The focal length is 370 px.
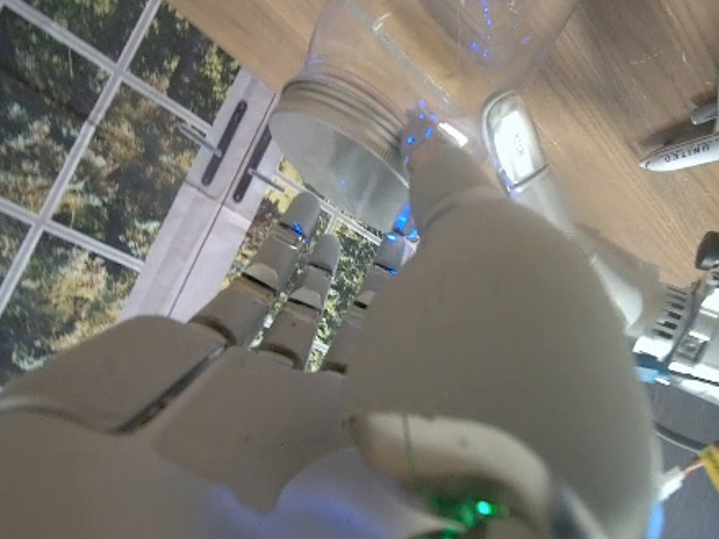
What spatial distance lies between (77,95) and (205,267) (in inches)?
9.17

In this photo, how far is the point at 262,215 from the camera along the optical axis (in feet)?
1.82

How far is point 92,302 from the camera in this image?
0.48 meters

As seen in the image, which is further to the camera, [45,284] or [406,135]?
[45,284]

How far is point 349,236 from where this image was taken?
2.033ft

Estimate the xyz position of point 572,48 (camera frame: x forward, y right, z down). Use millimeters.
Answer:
(256, 148, -141)

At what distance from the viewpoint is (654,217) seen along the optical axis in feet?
1.17

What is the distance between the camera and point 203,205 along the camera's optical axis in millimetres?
521

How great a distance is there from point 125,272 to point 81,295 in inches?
2.15

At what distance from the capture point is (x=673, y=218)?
345 mm

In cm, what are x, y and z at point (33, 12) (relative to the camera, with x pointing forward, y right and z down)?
(43.4, -36.4, -26.5)

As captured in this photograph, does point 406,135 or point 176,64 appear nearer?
point 406,135

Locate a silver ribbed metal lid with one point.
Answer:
[338, 144]

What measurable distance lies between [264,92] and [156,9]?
0.488 ft

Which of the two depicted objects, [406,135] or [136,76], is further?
[136,76]

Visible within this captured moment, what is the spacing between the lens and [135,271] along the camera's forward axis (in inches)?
19.38

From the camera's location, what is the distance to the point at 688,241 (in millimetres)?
363

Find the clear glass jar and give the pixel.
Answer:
(454, 28)

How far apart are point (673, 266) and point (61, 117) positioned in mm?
729
